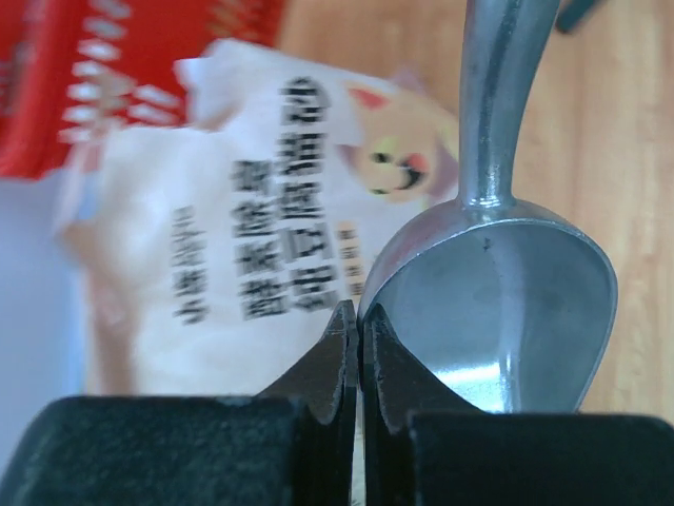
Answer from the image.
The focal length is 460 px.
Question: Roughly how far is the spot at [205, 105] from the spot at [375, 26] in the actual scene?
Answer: 262 millimeters

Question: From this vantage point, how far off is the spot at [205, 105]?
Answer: 266 millimeters

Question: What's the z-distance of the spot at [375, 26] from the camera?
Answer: 455 millimeters

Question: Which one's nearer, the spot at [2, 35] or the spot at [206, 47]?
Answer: the spot at [206, 47]

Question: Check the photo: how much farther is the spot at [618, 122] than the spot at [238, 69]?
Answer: 99 millimeters

